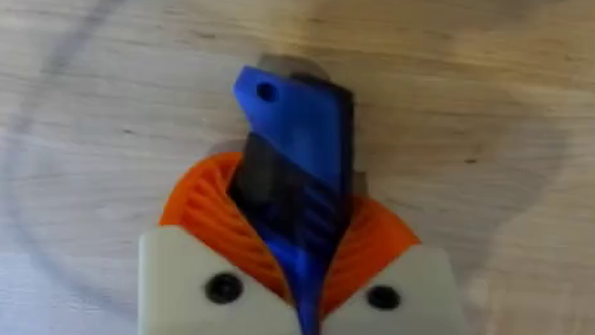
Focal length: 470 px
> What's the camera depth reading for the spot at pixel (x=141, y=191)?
0.201 meters
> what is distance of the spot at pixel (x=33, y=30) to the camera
0.180 meters
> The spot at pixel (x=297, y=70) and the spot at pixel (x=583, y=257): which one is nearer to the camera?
the spot at pixel (x=297, y=70)
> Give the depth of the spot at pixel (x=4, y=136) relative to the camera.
0.190 meters
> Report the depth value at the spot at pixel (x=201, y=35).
0.186 meters
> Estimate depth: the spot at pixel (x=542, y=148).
0.212 meters
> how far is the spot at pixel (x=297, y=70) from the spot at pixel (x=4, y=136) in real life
0.120 meters
